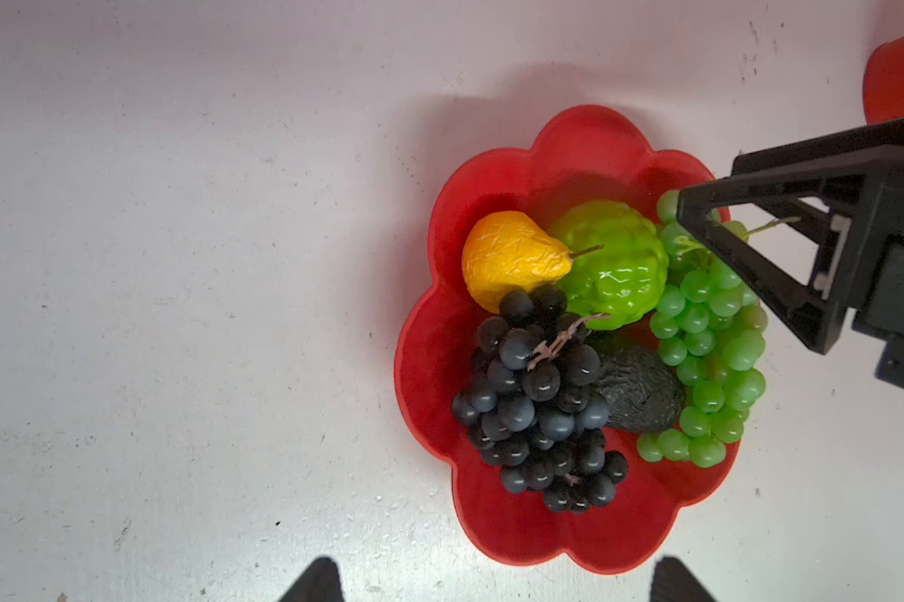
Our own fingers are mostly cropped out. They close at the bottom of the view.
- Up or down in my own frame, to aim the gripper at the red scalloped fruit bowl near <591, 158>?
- Go up.
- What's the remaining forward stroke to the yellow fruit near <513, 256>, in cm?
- Still 17.8 cm.
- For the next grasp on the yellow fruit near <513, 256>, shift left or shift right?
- Looks like right.
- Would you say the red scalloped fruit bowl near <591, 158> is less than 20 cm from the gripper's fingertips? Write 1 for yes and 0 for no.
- 0
